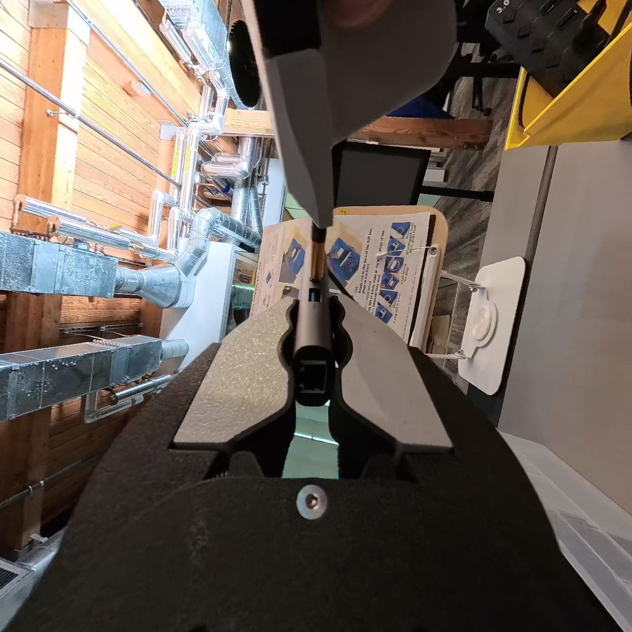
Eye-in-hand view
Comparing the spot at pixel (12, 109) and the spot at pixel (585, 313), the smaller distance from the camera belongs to the spot at pixel (585, 313).
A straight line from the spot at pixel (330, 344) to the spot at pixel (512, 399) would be 16.2 inches long.
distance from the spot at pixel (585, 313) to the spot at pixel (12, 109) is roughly 122.7 inches
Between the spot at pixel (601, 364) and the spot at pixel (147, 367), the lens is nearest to the spot at pixel (601, 364).
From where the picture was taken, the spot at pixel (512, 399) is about 14.9 inches away.
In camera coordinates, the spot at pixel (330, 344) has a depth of 3.6 inches.
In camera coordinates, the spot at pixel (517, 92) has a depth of 11.8 inches.
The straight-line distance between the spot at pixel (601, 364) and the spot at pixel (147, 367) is 112.8 inches.
